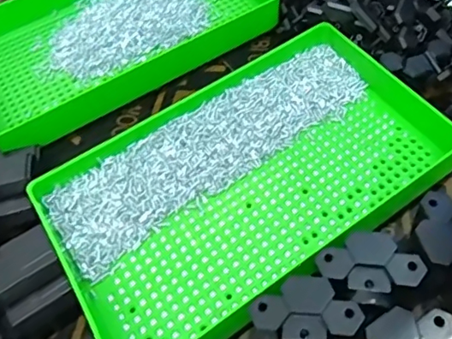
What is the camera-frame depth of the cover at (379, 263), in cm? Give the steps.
Edges: (315, 263), (424, 263)
Real span across the line of sight: about 5.9 cm
Apparent span = 424 - 315 = 109 px
Focal length: about 540 px
Distance = focal length * real span / apparent span = 540 * 5.9 / 109 = 29.2 cm
